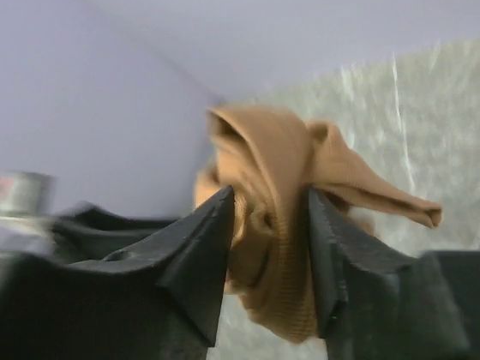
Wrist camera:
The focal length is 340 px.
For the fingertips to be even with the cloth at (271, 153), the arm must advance 0.7 cm.
